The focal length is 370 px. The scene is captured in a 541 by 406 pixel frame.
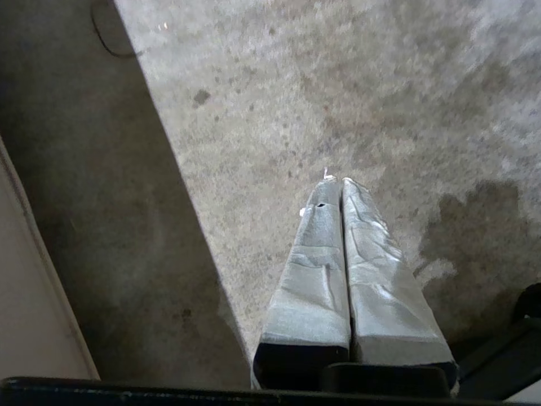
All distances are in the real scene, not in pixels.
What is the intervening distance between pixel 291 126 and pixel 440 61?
23.3 centimetres

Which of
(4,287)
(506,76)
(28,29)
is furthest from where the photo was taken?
(28,29)

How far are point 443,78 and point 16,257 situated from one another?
57.1 cm

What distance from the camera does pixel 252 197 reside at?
1.823 ft

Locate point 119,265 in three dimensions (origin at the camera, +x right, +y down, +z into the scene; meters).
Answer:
(-0.232, 0.098, 0.587)

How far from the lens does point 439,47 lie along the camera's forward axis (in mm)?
507

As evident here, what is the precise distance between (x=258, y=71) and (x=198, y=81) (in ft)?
0.298

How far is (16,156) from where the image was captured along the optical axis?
59.2 centimetres

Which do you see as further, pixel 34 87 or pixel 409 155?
pixel 34 87

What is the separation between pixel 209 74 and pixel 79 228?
30.9cm

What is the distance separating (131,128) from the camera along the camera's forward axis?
0.569m

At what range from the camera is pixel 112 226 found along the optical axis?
22.96 inches

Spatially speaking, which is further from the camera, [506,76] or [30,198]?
[30,198]

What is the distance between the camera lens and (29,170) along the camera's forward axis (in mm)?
591

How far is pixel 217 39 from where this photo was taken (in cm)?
54.5

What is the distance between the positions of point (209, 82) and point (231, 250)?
0.826 feet

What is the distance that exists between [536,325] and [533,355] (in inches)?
1.67

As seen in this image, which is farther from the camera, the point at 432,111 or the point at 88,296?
the point at 88,296

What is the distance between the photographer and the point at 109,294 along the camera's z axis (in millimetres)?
592

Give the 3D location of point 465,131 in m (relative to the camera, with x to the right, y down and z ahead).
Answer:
(0.284, -0.104, 0.511)

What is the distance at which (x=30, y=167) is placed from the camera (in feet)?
1.938

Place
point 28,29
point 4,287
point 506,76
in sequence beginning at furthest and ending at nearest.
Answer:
point 28,29, point 506,76, point 4,287

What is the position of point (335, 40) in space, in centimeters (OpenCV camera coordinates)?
(9.5, -23.4, 52.4)
